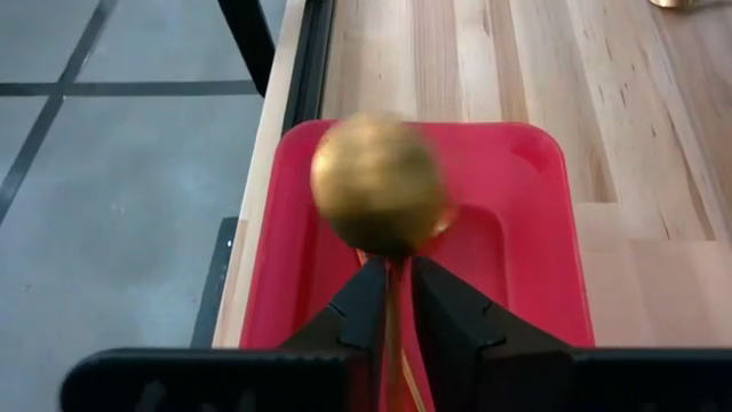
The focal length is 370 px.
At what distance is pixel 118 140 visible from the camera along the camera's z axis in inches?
52.08

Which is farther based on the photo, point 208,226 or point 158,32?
point 158,32

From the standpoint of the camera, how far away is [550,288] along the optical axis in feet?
0.528

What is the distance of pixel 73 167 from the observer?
1.295 m

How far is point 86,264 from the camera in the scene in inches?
44.75

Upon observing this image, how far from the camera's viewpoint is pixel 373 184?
0.317ft

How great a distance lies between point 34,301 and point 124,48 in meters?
1.031

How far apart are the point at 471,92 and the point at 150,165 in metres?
1.305

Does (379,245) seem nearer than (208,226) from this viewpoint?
Yes

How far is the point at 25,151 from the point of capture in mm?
1348

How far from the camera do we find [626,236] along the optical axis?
0.651 ft

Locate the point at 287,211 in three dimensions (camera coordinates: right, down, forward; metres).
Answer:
(-0.038, 0.001, 0.175)

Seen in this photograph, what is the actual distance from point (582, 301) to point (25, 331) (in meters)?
1.467

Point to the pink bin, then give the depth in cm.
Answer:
[520,229], 18.8 cm

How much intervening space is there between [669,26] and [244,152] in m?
1.170

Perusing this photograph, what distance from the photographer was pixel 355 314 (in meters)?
0.069

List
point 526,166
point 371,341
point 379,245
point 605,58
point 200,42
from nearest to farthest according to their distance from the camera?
point 371,341
point 379,245
point 526,166
point 605,58
point 200,42

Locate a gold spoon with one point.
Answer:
(378, 182)

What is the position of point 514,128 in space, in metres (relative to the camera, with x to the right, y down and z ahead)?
(0.066, -0.036, 0.167)
